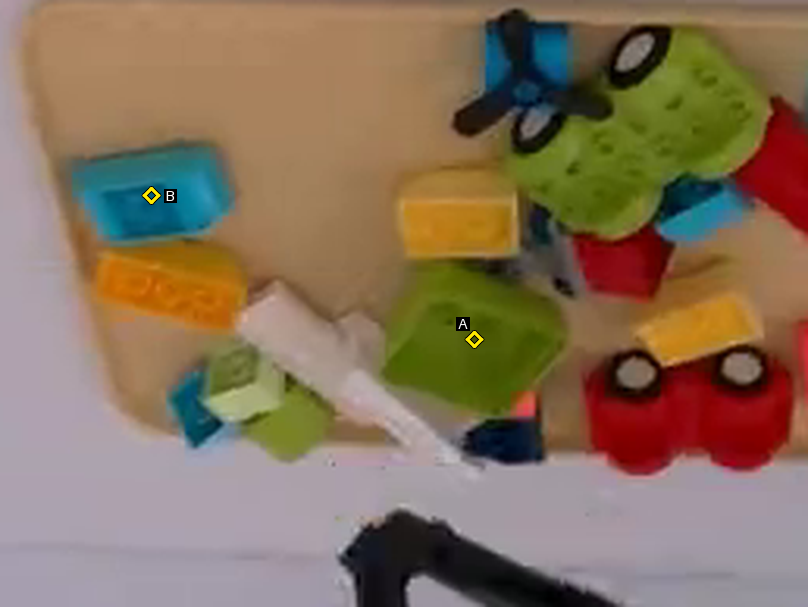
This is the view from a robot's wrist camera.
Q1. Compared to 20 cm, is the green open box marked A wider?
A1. no

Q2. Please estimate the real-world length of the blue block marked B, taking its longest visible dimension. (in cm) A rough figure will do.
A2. approx. 6 cm

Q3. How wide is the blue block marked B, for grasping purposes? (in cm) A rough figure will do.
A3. approx. 4 cm

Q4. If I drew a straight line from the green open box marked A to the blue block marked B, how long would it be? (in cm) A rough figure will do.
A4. approx. 15 cm

